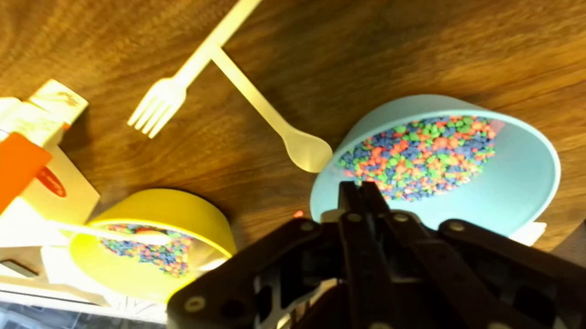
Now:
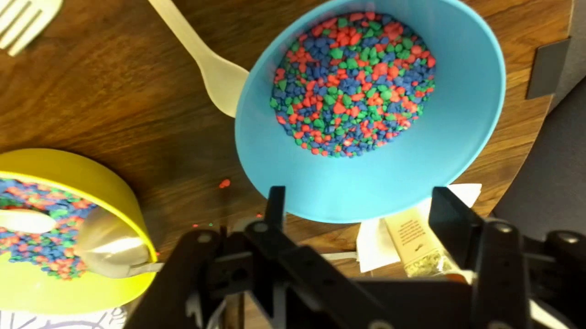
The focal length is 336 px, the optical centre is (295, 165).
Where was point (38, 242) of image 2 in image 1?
[157, 249]
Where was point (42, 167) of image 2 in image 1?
[168, 212]
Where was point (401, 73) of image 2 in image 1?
[461, 143]
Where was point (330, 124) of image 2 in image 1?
[392, 178]
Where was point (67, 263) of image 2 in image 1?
[177, 266]
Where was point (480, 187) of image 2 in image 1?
[545, 225]
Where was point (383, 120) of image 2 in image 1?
[442, 178]
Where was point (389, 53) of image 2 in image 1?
[450, 128]
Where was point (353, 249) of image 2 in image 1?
hidden
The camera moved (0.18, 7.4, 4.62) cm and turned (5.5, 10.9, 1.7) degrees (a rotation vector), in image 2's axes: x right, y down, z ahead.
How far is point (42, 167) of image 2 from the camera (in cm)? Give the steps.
In image 1: (168, 212)
Lens distortion: small
With the camera's turn undone = (168, 212) rotated by (-5.5, -10.9, -1.7) degrees = (87, 257)
Parallax in y = 257 - 167 = 90 px
Pixels from centre = 257 - 165 = 92 px
Depth = (focal length × move down - pixels from centre × move ahead) / parallax = (336 × 7.4 - 92 × 4.62) / 90 = (2486.4 - 425.04) / 90 = 2061.36 / 90 = 22.9 cm
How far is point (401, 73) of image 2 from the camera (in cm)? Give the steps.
In image 1: (461, 143)
Lens distortion: small
With the camera's turn undone = (461, 143) rotated by (-5.5, -10.9, -1.7) degrees = (387, 172)
Parallax in y = 172 - 73 = 99 px
Pixels from centre = 172 - 165 = 7 px
Depth = (focal length × move down - pixels from centre × move ahead) / parallax = (336 × 7.4 - 7 × 4.62) / 99 = (2486.4 - 32.34) / 99 = 2454.06 / 99 = 24.8 cm
